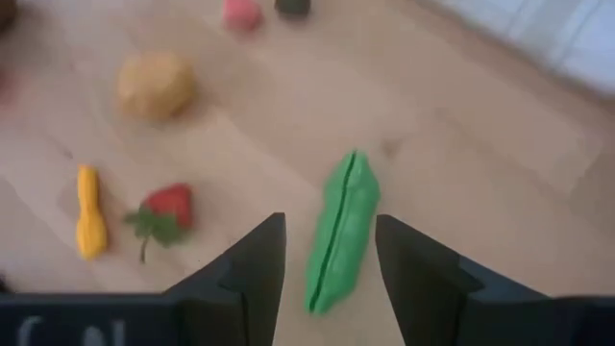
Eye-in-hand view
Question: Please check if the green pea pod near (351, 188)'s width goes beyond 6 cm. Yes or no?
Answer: No.

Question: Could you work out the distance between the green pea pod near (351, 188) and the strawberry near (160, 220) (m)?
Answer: About 0.124 m.

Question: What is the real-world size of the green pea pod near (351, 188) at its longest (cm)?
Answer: About 9.5 cm.

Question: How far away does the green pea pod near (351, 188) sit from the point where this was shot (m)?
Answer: About 0.186 m.

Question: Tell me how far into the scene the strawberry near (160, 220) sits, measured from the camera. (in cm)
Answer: About 20.1 cm.

